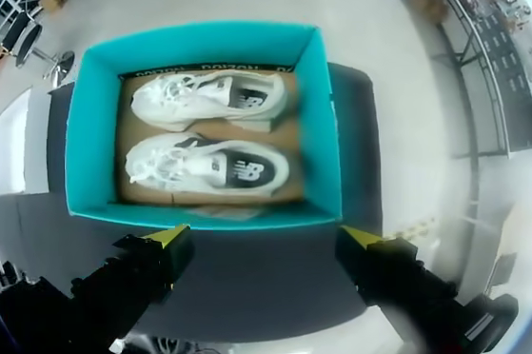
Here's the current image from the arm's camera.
1. How wide does the white sneaker seen at column 171, row 163 measure in cm? Number only.
7.6
2. Tell me the distance from the viewpoint to the white sneaker seen at column 171, row 163. Report lengths in cm. Number only.
27.0
3. How far is the shoebox seen at column 243, row 45 to the white sneaker seen at column 171, row 163 in cm? Number only.
22.1
4. What's the distance from my viewpoint to the shoebox seen at column 243, row 45 in cm? Number only.
29.8
